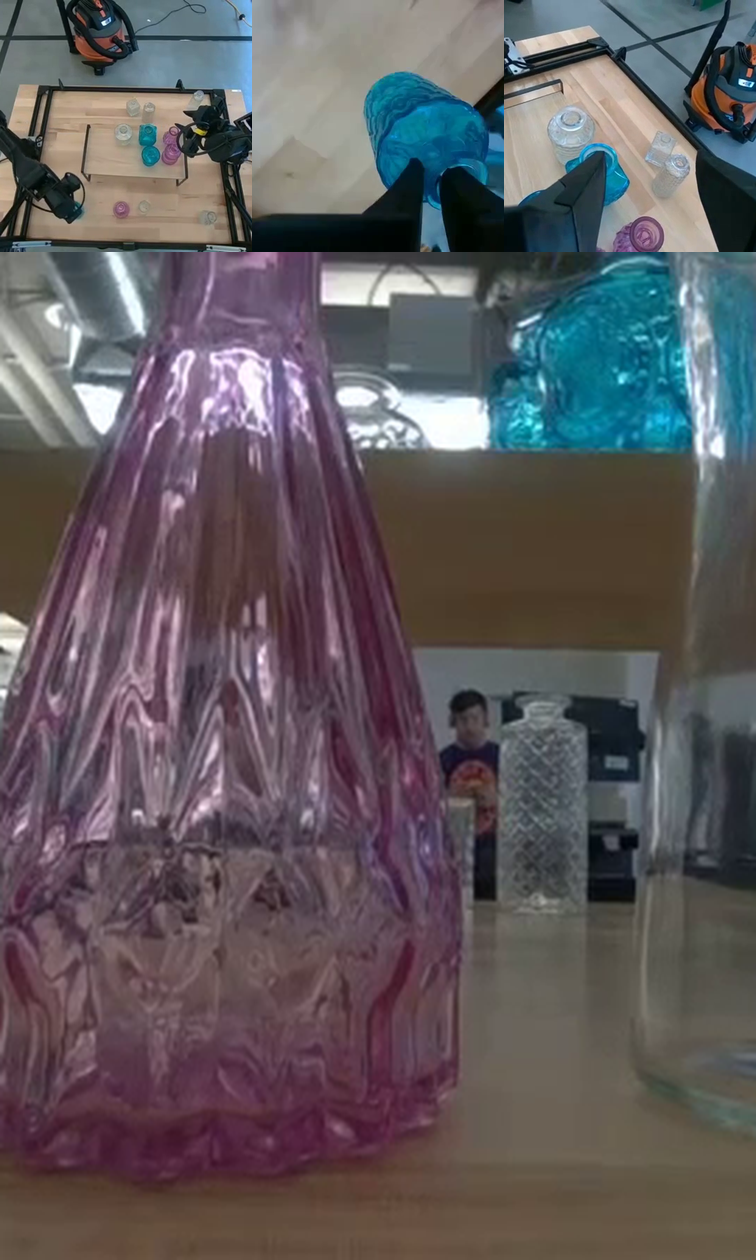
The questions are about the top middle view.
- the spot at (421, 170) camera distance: 3.5 in
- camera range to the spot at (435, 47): 9.6 in
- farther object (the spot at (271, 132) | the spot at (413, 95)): the spot at (271, 132)
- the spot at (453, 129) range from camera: 4.2 in
